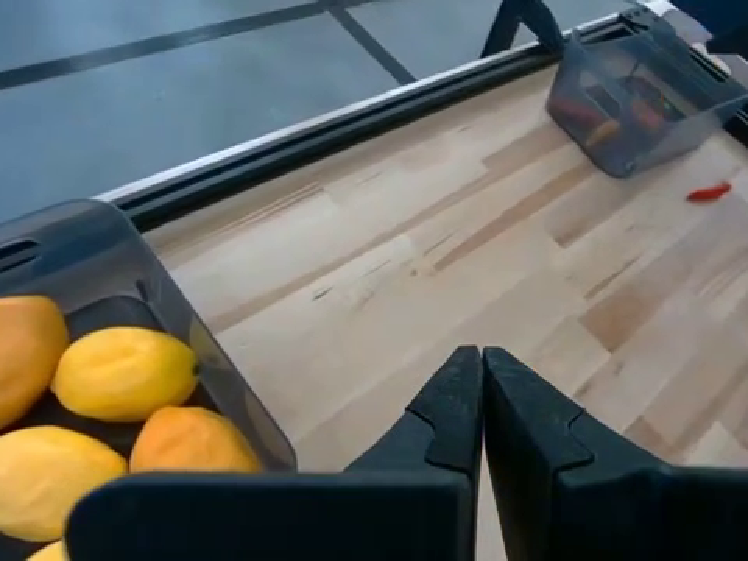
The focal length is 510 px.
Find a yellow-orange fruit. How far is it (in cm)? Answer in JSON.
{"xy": [189, 441], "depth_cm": 24.1}
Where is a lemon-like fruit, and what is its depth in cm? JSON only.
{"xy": [127, 376], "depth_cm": 25.7}
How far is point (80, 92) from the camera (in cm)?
152.1
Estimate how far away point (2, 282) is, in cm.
26.8
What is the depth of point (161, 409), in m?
0.259
